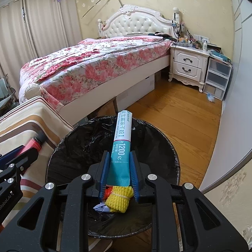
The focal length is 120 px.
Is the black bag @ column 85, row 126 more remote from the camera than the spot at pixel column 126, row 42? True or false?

false

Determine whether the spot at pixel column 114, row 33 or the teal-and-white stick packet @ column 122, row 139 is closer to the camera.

Pretty sure it's the teal-and-white stick packet @ column 122, row 139.

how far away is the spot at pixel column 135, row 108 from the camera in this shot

I'd say 119.5 cm.

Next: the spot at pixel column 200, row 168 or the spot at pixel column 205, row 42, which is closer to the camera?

That would be the spot at pixel column 200, row 168.

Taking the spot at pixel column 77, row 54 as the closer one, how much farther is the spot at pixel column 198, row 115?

34.3 cm farther.

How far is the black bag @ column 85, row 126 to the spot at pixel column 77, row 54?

Best guess: 69.7 cm.

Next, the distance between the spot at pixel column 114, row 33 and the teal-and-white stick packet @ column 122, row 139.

Around 262.4 cm.

